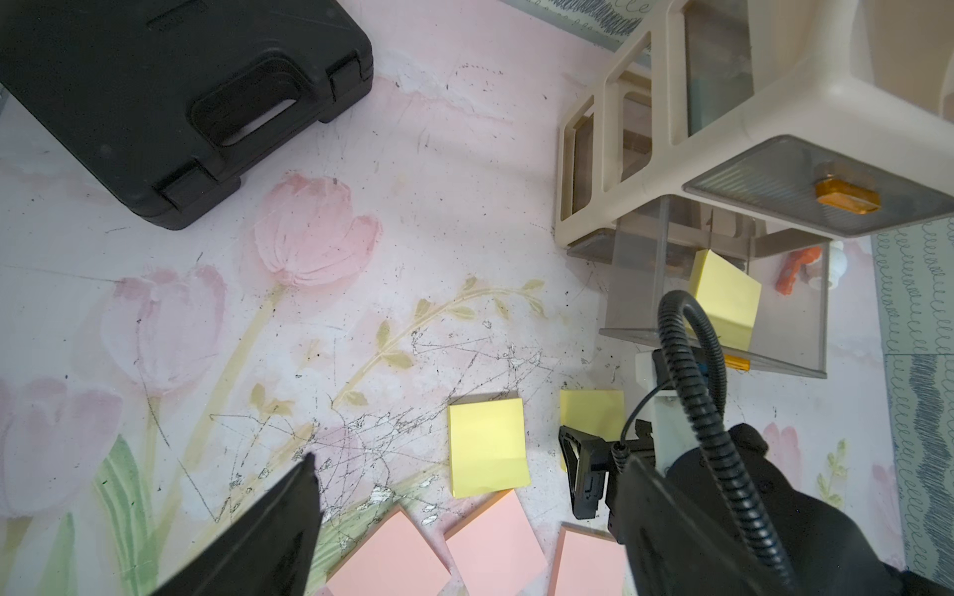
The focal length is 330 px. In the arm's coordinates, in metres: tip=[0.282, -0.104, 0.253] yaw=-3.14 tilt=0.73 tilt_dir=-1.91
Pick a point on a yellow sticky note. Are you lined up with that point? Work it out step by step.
Yellow sticky note: pixel (488, 443)
Going straight down, the gripper lands at: (397, 401)
Error right in the image ≈ 0.088 m
Error up in the image ≈ -0.039 m
Image right, in the arm's axes = (cos(yaw), sin(yaw)) = (cos(-3.14), sin(-3.14)) = (-1.000, -0.002)
Image up, in the arm's axes = (-sin(yaw), cos(yaw)) = (0.002, -1.000)
Move = error right × image right + error up × image up = 0.088 × (-1.000, -0.002) + (-0.039) × (0.002, -1.000) = (-0.088, 0.039) m
Goal = tip + move = (0.282, -0.104) + (-0.088, 0.039) = (0.194, -0.065) m
Length of the move = √((-0.088)² + 0.039²) = 0.096 m
Lined up (within 0.02 m)? 0.096 ≥ 0.02, so no
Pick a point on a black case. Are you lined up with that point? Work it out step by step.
Black case: pixel (144, 79)
Going straight down, the gripper lands at: (397, 401)
Error right in the image ≈ -0.197 m
Error up in the image ≈ 0.221 m
Image right, in the arm's axes = (cos(yaw), sin(yaw)) = (cos(-3.14), sin(-3.14)) = (-1.000, -0.002)
Image up, in the arm's axes = (-sin(yaw), cos(yaw)) = (0.002, -1.000)
Move = error right × image right + error up × image up = -0.197 × (-1.000, -0.002) + 0.221 × (0.002, -1.000) = (0.197, -0.221) m
Goal = tip + move = (0.282, -0.104) + (0.197, -0.221) = (0.479, -0.325) m
Length of the move = √(0.197² + (-0.221)²) = 0.296 m
Lined up (within 0.02 m)? 0.296 ≥ 0.02, so no
